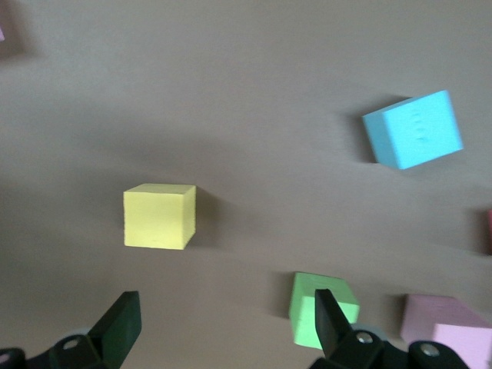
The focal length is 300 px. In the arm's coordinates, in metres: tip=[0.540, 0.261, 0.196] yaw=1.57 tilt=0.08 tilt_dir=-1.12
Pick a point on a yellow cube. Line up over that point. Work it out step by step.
Yellow cube: at (159, 211)
Spot straight below the gripper: (249, 210)
Gap right in the picture ~ -0.088 m
Gap up in the picture ~ 0.013 m
Picture right, in the arm's axes = (cos(yaw), sin(yaw)) = (cos(1.57), sin(1.57)) = (0.001, 1.000)
Picture up, in the arm's axes = (-sin(yaw), cos(yaw)) = (-1.000, 0.001)
Move = gap right * picture right + gap up * picture up = -0.088 * (0.001, 1.000) + 0.013 * (-1.000, 0.001) = (-0.013, -0.088) m
Target = tip + move = (0.540, 0.261) + (-0.013, -0.088) = (0.527, 0.173) m
Distance to move = sqrt((-0.013)**2 + (-0.088)**2) = 0.089 m
Lined up before moving (within 0.02 m)? 0.089 >= 0.02, so no
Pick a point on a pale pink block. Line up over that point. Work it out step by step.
Pale pink block: at (441, 319)
Spot straight below the gripper: (249, 210)
Gap right in the picture ~ 0.211 m
Gap up in the picture ~ -0.110 m
Picture right, in the arm's axes = (cos(yaw), sin(yaw)) = (cos(1.57), sin(1.57)) = (0.001, 1.000)
Picture up, in the arm's axes = (-sin(yaw), cos(yaw)) = (-1.000, 0.001)
Move = gap right * picture right + gap up * picture up = 0.211 * (0.001, 1.000) + (-0.110) * (-1.000, 0.001) = (0.110, 0.211) m
Target = tip + move = (0.540, 0.261) + (0.110, 0.211) = (0.650, 0.472) m
Distance to move = sqrt(0.110**2 + 0.211**2) = 0.238 m
Lined up before moving (within 0.02 m)? 0.238 >= 0.02, so no
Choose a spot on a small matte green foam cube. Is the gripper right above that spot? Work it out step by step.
Small matte green foam cube: at (306, 282)
Spot straight below the gripper: (249, 210)
Gap right in the picture ~ 0.068 m
Gap up in the picture ~ -0.082 m
Picture right, in the arm's axes = (cos(yaw), sin(yaw)) = (cos(1.57), sin(1.57)) = (0.001, 1.000)
Picture up, in the arm's axes = (-sin(yaw), cos(yaw)) = (-1.000, 0.001)
Move = gap right * picture right + gap up * picture up = 0.068 * (0.001, 1.000) + (-0.082) * (-1.000, 0.001) = (0.082, 0.068) m
Target = tip + move = (0.540, 0.261) + (0.082, 0.068) = (0.622, 0.329) m
Distance to move = sqrt(0.082**2 + 0.068**2) = 0.107 m
Lined up (within 0.02 m)? 0.107 >= 0.02, so no
